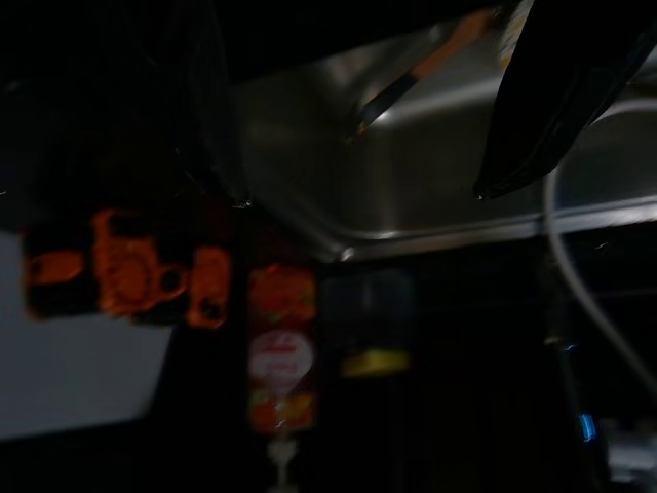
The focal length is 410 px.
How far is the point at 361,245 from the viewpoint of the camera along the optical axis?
565mm

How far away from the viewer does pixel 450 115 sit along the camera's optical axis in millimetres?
550

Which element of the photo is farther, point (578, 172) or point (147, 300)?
point (578, 172)

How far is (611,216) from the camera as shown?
479 mm

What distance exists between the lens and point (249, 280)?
53.8cm

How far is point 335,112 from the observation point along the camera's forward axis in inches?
21.09

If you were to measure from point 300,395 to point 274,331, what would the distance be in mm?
84

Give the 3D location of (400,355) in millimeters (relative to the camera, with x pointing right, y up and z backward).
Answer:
(106, -141, -573)

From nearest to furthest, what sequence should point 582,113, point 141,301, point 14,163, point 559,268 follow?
point 582,113, point 14,163, point 141,301, point 559,268

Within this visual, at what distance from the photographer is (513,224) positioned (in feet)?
1.68

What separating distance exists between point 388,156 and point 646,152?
30.2cm

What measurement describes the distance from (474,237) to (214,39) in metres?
0.51

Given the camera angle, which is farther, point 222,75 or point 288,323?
point 288,323

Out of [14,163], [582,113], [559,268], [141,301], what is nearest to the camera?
[582,113]

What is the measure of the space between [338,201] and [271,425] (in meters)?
0.28

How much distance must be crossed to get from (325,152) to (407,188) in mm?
132

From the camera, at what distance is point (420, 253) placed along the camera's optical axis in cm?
56.2

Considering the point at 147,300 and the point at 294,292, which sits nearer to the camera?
the point at 147,300

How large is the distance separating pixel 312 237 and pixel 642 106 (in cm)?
40.2

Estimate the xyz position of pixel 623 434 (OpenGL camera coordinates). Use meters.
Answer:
(0.248, -0.149, -0.335)

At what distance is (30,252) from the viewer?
0.33 metres

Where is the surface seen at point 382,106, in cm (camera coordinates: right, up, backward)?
(7.5, 19.6, -53.4)

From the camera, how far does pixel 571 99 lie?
0.07 m
